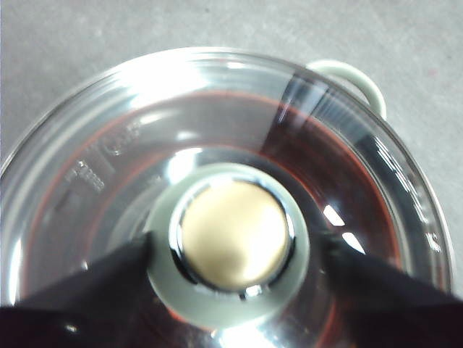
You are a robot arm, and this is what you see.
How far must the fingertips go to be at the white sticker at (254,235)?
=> I don't see the white sticker anywhere in the frame.
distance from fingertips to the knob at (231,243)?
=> 1.2 centimeters
